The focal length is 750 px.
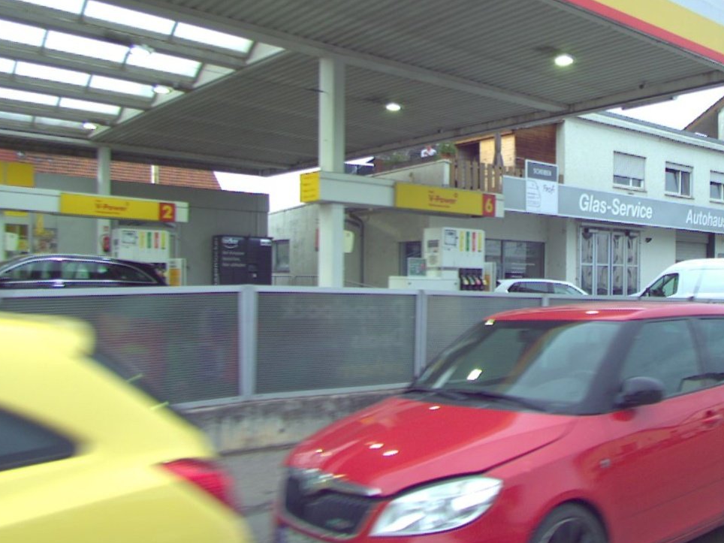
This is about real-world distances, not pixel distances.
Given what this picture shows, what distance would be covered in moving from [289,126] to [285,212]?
31.2 feet

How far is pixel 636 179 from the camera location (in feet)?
89.1

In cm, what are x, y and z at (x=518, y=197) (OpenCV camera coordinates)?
(451, -204, 2113)

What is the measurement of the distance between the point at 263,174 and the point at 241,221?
2567 millimetres

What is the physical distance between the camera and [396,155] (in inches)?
902

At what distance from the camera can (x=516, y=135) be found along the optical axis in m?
23.5

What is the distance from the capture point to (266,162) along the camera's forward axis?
24.6 meters

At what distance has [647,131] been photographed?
88.5 feet

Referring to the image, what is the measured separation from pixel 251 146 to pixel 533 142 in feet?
29.4

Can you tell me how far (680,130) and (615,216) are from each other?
662cm

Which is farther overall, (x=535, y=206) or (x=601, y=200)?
(x=601, y=200)

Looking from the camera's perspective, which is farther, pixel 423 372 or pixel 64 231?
pixel 64 231

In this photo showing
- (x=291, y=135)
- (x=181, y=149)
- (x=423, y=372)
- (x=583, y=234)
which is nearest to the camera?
(x=423, y=372)

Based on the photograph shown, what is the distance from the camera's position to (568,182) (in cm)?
2431

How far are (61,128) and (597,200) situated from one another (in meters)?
16.0

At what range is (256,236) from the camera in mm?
24506

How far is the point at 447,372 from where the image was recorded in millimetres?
4368

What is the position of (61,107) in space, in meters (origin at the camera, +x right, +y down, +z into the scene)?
(-7.25, -3.84, 18.90)

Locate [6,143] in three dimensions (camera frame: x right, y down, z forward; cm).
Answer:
(-1007, -352, 2229)

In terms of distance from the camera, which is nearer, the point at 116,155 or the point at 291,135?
the point at 291,135

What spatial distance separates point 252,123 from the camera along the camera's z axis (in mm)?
19103

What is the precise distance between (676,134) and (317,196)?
2063 cm

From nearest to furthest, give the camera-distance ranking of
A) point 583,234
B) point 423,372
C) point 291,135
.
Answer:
point 423,372 < point 291,135 < point 583,234
